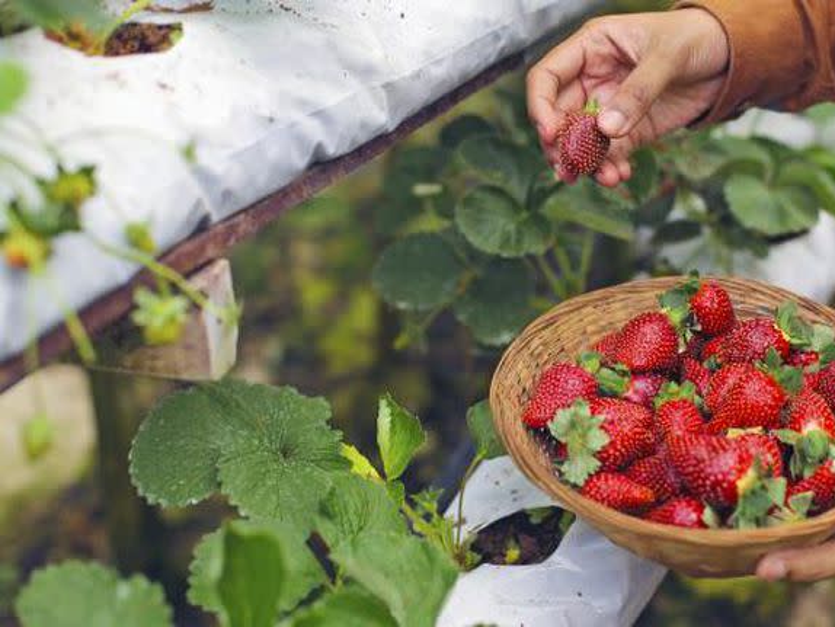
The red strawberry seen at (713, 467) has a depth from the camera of 103.6 centimetres.
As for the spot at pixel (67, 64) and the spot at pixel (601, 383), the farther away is the spot at pixel (601, 383).
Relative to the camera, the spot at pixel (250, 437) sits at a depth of 110.4 centimetres.
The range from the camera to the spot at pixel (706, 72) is 125.1 centimetres.
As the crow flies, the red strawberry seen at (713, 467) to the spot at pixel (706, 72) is 32.4 centimetres.
